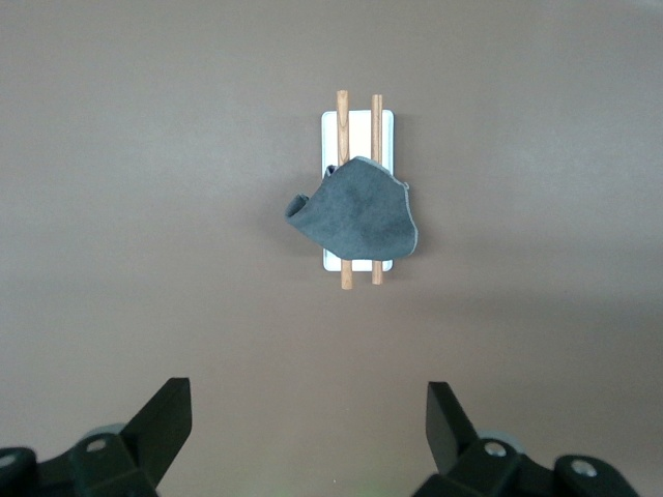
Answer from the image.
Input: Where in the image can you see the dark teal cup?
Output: Not in this picture.
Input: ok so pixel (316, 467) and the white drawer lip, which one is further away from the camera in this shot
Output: Not found.
